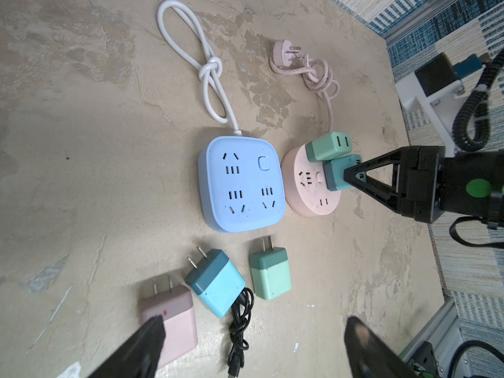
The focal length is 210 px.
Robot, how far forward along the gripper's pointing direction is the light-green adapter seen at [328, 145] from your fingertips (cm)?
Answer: Roughly 19.7 cm
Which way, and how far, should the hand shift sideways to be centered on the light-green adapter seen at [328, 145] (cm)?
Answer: 9.6 cm to the right
